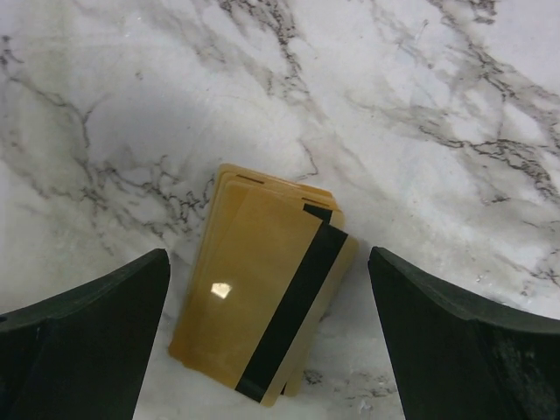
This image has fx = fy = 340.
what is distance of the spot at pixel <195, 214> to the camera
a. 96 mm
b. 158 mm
b
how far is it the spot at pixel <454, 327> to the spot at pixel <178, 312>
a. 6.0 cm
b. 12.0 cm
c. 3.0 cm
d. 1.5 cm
b
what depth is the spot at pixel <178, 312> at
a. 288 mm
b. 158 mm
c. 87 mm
b
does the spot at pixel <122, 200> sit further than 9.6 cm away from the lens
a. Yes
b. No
a
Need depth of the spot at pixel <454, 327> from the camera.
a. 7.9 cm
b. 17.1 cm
a
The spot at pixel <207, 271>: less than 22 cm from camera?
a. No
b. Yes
b
